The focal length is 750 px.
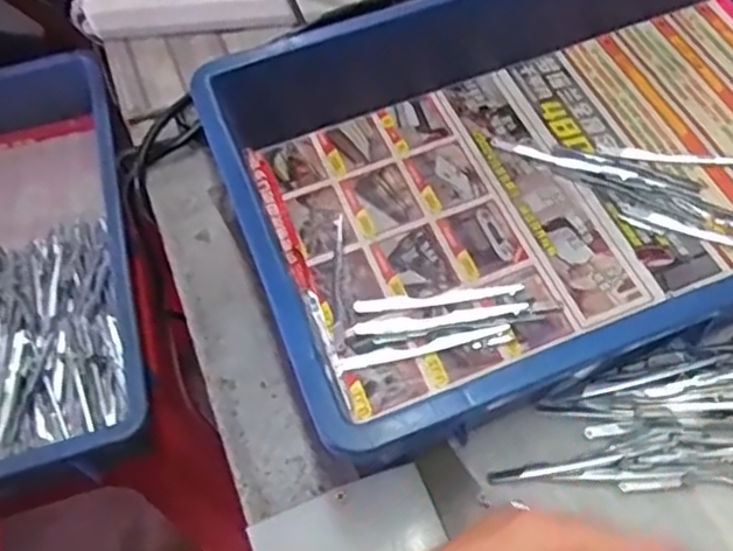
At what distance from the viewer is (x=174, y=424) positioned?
0.781m

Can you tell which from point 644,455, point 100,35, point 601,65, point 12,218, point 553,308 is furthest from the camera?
point 12,218

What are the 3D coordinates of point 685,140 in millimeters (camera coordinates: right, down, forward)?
(233, -98, 525)

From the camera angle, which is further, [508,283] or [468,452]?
[508,283]

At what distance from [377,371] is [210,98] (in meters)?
0.198

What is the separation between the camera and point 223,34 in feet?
2.140

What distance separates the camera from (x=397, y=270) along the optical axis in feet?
1.613

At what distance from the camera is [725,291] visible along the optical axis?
1.232 feet

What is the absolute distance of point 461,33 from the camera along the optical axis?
0.555 m

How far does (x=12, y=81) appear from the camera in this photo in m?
0.806

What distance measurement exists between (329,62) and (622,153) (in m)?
0.218

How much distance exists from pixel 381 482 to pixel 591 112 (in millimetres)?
316

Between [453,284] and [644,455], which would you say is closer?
[644,455]

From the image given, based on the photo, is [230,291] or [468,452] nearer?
[468,452]

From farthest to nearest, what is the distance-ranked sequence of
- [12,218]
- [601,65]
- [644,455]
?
[12,218]
[601,65]
[644,455]

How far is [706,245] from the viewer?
472mm

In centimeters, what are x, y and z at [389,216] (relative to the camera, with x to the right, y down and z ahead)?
(1.7, -4.0, 51.9)

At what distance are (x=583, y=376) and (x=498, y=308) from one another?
0.066 m

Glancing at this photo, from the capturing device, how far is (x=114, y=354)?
25.27 inches

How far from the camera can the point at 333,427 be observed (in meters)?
0.356

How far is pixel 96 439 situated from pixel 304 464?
7.98 inches

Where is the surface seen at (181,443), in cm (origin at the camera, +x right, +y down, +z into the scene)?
(-18.5, 17.2, 78.4)

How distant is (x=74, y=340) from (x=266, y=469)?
269 millimetres
